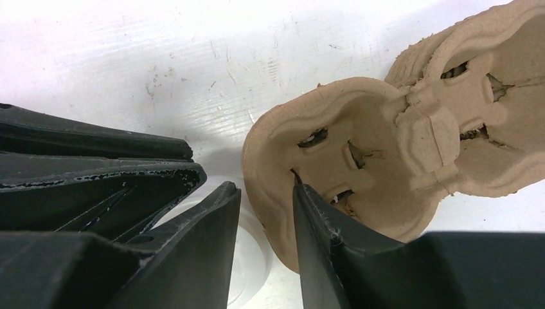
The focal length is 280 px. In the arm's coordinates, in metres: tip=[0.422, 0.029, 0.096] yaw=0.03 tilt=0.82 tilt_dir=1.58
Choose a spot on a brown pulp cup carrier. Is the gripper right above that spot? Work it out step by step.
Brown pulp cup carrier: pixel (391, 146)
Spot straight below the gripper: (264, 188)
Offset right in the picture ~ 0.077 m
Offset up in the picture ~ 0.023 m
Picture right, in the arm's axes = (cos(yaw), sin(yaw)) = (cos(0.03), sin(0.03)) = (1.000, 0.030)
Picture up, in the arm's axes = (-sin(yaw), cos(yaw)) = (-0.030, 1.000)
Move = offset right * picture right + offset up * picture up = 0.077 * (1.000, 0.030) + 0.023 * (-0.030, 1.000) = (0.076, 0.025) m
New position = tip + move = (0.422, 0.029) + (0.076, 0.025) = (0.498, 0.054) m
Length of the move = sqrt(0.076**2 + 0.025**2) = 0.080 m
Lined up (within 0.02 m)? 0.080 >= 0.02, so no
